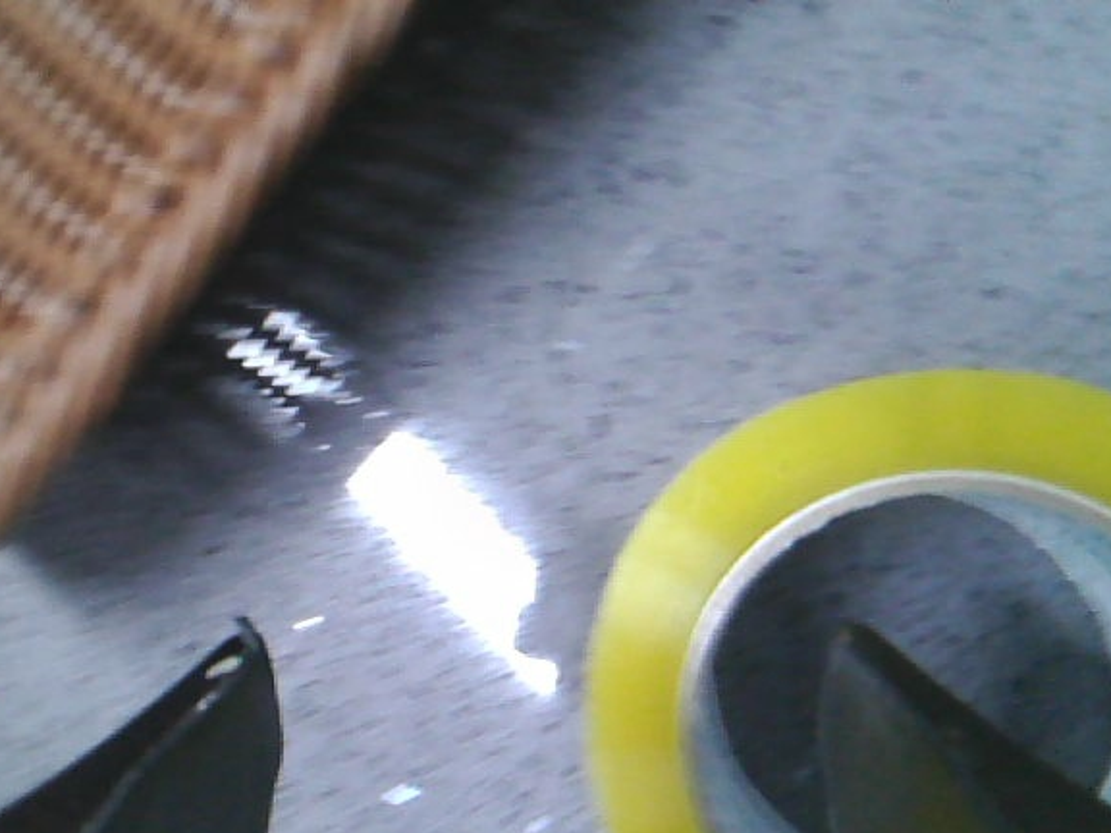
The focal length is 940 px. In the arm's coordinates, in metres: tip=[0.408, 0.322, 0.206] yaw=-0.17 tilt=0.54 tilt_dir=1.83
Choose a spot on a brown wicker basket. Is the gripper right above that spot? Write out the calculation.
Brown wicker basket: at (99, 139)
Spot straight below the gripper: (604, 662)
Offset right in the image ≈ -0.119 m
Offset up in the image ≈ 0.118 m
Image right, in the arm's axes = (cos(yaw), sin(yaw)) = (cos(-0.17), sin(-0.17)) = (0.986, -0.169)
Image up, in the arm's axes = (-sin(yaw), cos(yaw)) = (0.169, 0.986)
Move = offset right × image right + offset up × image up = -0.119 × (0.986, -0.169) + 0.118 × (0.169, 0.986) = (-0.097, 0.136) m
Target = tip + move = (0.408, 0.322) + (-0.097, 0.136) = (0.311, 0.458) m
Length of the move = √((-0.097)² + 0.136²) = 0.167 m
Lined up (within 0.02 m)? 0.167 ≥ 0.02, so no
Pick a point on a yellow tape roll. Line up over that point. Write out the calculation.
Yellow tape roll: at (1042, 429)
Spot straight below the gripper: (604, 662)
Offset right in the image ≈ 0.070 m
Offset up in the image ≈ 0.035 m
Image right, in the arm's axes = (cos(yaw), sin(yaw)) = (cos(-0.17), sin(-0.17)) = (0.986, -0.169)
Image up, in the arm's axes = (-sin(yaw), cos(yaw)) = (0.169, 0.986)
Move = offset right × image right + offset up × image up = 0.070 × (0.986, -0.169) + 0.035 × (0.169, 0.986) = (0.075, 0.023) m
Target = tip + move = (0.408, 0.322) + (0.075, 0.023) = (0.483, 0.345) m
Length of the move = √(0.075² + 0.023²) = 0.078 m
Already lined up (within 0.02 m)? 0.078 ≥ 0.02, so no
